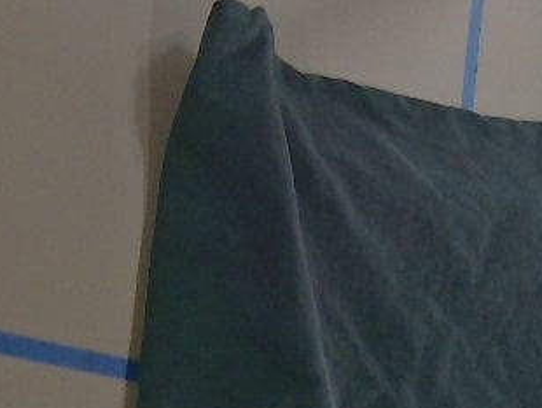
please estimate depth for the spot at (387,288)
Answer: 45.7 cm
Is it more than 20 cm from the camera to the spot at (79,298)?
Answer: yes
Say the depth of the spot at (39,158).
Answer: 38.6 cm
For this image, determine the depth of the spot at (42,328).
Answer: 36.8 cm
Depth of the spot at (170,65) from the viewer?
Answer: 43.0 cm
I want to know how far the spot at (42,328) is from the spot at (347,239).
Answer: 17.0 cm
